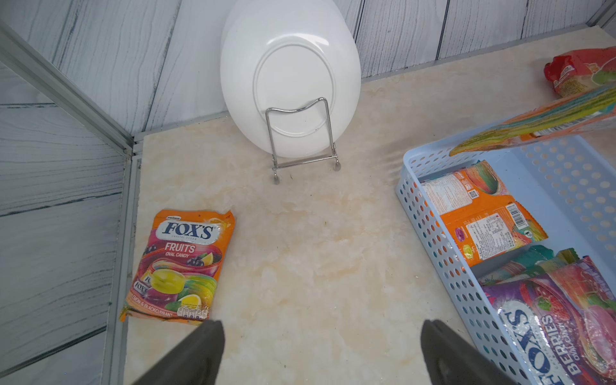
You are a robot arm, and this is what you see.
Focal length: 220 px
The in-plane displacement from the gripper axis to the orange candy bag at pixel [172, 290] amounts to 199 mm left and 148 mm down.
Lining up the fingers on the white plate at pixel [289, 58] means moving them 32 mm left and 118 mm up.
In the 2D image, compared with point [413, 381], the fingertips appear higher.
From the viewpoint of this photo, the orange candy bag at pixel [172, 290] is 298 mm away.
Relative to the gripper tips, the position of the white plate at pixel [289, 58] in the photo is higher.
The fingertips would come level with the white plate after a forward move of 255 mm.
